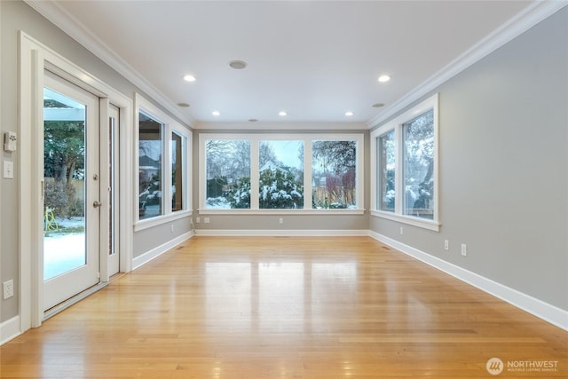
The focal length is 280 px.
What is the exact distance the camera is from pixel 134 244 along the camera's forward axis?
370cm

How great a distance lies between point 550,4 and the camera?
84.4 inches

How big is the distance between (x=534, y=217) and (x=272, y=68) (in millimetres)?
3015

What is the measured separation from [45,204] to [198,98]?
2732 mm

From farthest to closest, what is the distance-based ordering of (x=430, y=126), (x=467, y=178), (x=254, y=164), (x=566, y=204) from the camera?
(x=254, y=164) → (x=430, y=126) → (x=467, y=178) → (x=566, y=204)

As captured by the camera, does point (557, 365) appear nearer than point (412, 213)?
Yes

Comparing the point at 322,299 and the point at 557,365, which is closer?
the point at 557,365

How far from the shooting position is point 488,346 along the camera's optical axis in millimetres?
1848

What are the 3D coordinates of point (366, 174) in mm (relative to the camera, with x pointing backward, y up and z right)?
(-6340, 348, 1892)

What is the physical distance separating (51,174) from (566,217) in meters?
4.24

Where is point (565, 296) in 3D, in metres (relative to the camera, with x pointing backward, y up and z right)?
(-2.08, -0.81, 2.13)

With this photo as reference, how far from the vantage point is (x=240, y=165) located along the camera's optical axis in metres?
6.41

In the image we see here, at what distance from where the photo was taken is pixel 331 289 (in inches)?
114

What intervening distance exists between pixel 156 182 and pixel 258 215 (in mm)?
2430

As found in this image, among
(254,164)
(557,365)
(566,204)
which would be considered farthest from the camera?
(254,164)

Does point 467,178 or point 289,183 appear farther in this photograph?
point 289,183

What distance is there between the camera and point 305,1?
85.7 inches

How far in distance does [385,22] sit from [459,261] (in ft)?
9.03

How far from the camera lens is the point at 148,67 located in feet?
11.1

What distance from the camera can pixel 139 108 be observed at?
151 inches

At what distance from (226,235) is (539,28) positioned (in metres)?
5.76

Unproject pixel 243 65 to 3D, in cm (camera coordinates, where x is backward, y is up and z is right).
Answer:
(-325, 147, -48)

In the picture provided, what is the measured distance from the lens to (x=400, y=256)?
4336mm
